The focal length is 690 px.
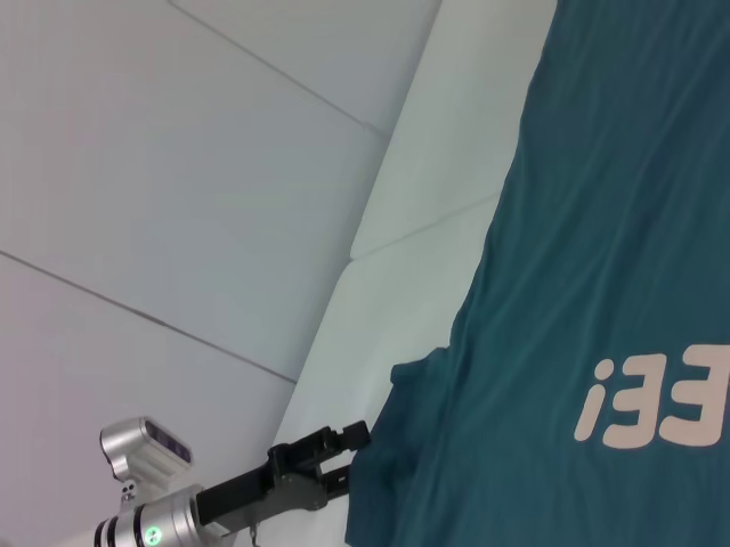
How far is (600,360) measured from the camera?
42.3 cm

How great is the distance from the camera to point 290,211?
95.0cm

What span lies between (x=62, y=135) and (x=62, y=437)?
14.05 inches

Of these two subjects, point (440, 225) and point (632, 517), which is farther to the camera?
point (440, 225)

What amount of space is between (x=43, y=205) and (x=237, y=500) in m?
0.468

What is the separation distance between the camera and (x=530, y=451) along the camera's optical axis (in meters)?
0.434

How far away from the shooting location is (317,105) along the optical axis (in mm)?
985

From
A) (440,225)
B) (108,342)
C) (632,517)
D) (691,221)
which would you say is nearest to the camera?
(632,517)

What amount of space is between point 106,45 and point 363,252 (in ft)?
1.342

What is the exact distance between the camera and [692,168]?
0.429 meters

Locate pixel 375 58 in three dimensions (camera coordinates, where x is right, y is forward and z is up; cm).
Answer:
(0.6, 103.5, 32.6)

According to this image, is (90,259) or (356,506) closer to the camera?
(356,506)

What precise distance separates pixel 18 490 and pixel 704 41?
80.1 cm

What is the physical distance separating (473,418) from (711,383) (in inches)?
7.25

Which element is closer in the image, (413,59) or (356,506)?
(356,506)

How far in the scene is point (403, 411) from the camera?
0.597 metres

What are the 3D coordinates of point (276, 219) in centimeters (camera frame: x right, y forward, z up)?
(-13.0, 94.0, 7.8)

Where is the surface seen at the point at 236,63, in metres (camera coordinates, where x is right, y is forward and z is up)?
(-0.182, 0.937, 0.288)

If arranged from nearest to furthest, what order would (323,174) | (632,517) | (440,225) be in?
(632,517)
(440,225)
(323,174)

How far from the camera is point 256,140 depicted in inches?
37.01

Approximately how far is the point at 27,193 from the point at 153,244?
15.0 cm

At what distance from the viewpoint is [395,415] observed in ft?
1.974

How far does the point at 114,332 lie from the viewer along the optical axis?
2.756 feet
